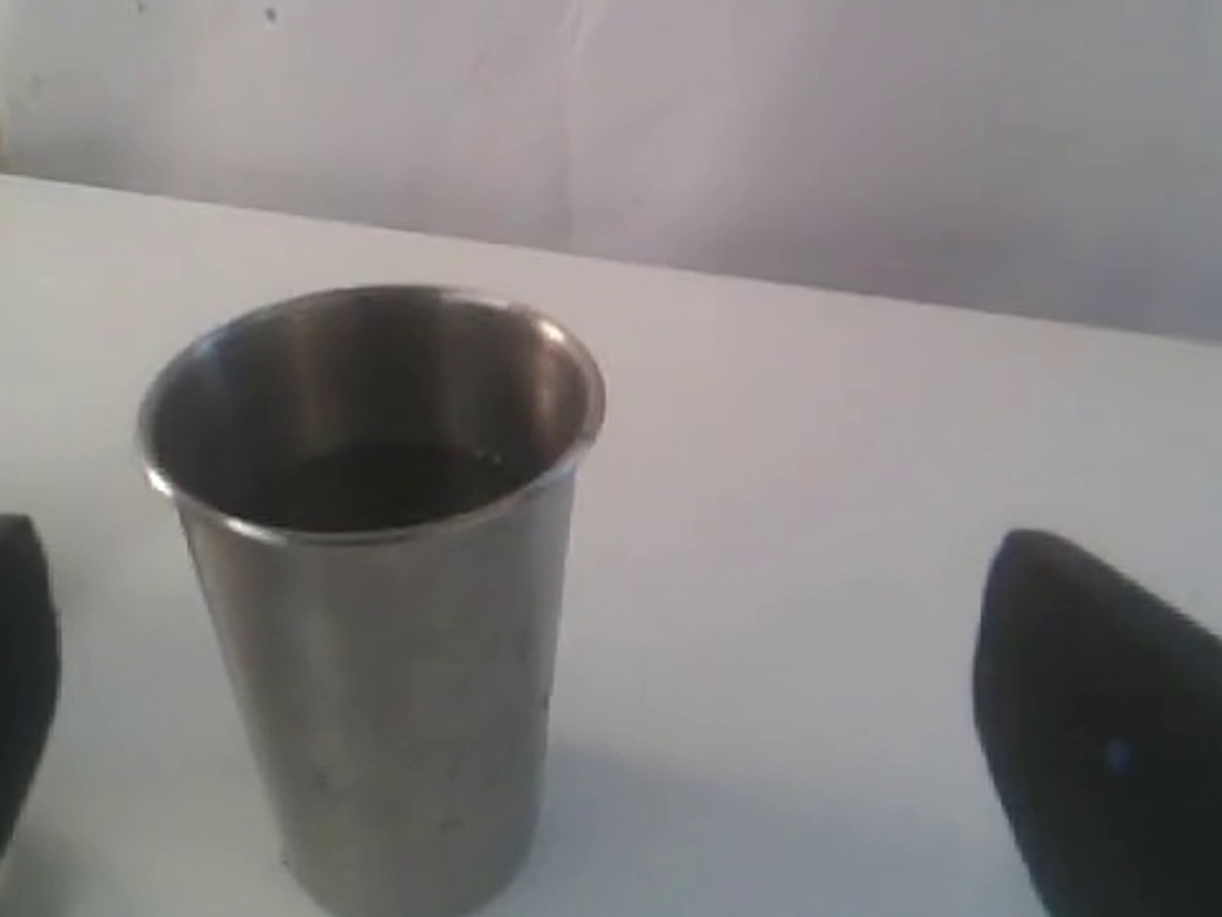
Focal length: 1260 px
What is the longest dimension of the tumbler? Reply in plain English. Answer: That's around 13.2 centimetres.
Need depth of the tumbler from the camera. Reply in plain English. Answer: Roughly 21.6 centimetres from the viewpoint.
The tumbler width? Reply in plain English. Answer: roughly 7.1 centimetres
